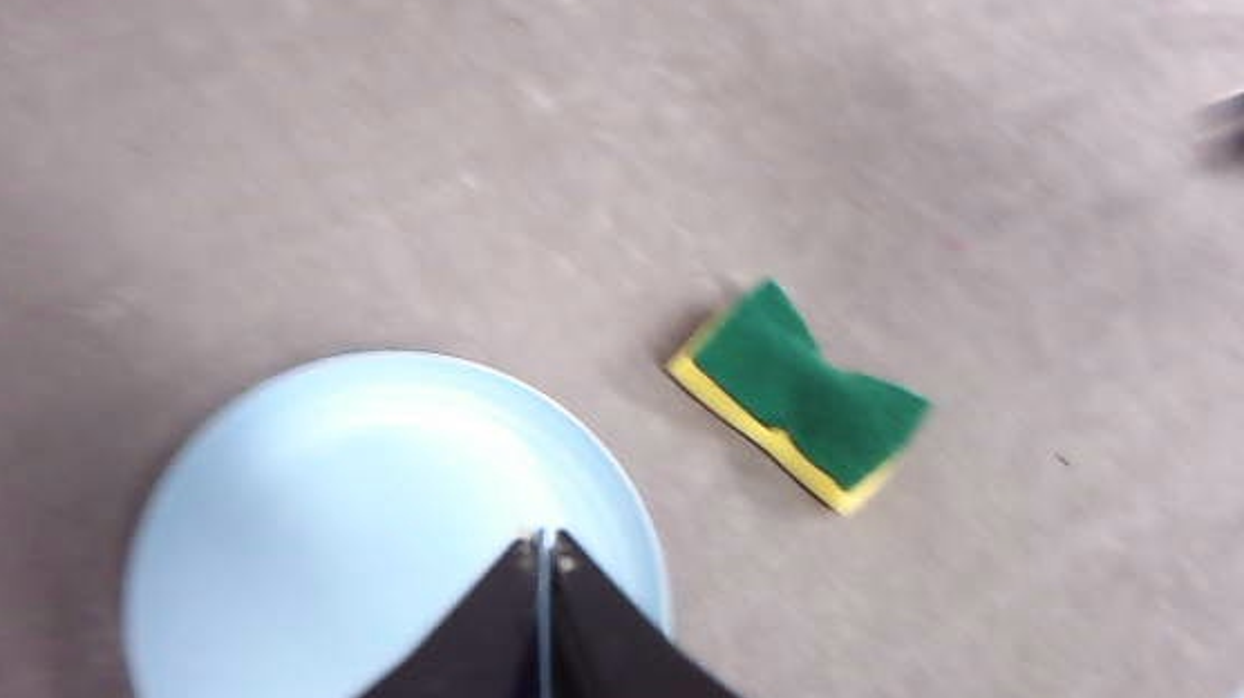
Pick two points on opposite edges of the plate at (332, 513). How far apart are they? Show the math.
Real size ≈ 19.9 cm
Edge pixels: (124, 616), (611, 456)
Size in the image = √((611 - 124)² + (616 - 456)²) = 513 px
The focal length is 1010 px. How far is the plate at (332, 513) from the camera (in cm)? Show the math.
Distance from the camera = focal length × real size / size in the image = 1010 × 19.9 / 513 = 39.2 cm
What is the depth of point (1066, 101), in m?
0.664
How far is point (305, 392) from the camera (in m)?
0.421
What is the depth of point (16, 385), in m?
0.420
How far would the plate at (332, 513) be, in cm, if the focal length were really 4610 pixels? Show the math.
Distance from the camera = focal length × real size / size in the image = 4610 × 19.9 / 513 = 178.8 cm
